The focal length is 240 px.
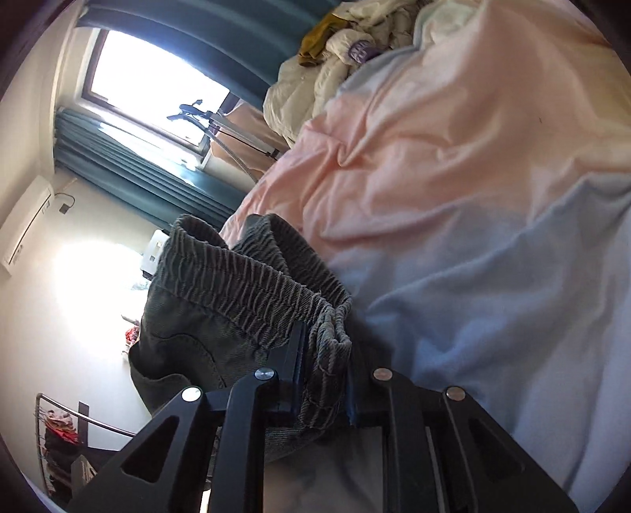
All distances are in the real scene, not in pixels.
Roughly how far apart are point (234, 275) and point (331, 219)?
0.115m

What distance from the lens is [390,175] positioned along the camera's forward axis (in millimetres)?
167

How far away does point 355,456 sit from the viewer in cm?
11.1

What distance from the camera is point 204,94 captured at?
1114 mm

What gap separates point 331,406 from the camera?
0.335ft

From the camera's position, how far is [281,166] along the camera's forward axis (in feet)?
1.149

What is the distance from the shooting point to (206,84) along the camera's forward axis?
105.3 cm

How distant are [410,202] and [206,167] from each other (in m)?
1.711

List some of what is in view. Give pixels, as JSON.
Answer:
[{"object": "white wall-mounted air conditioner", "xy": [28, 220]}, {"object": "bright window", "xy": [157, 79]}]

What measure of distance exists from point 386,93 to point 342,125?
76 millimetres

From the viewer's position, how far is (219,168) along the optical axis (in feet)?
4.842

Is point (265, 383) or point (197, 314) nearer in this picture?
point (265, 383)

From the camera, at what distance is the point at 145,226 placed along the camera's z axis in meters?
1.659

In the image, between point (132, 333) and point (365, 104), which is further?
point (132, 333)

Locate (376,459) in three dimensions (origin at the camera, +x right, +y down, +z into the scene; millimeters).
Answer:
(30, 107, 99)

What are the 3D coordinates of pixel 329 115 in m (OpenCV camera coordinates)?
(0.010, -0.205, 0.286)

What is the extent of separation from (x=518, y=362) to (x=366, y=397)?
6.6 centimetres

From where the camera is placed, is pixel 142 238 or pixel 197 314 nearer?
pixel 197 314
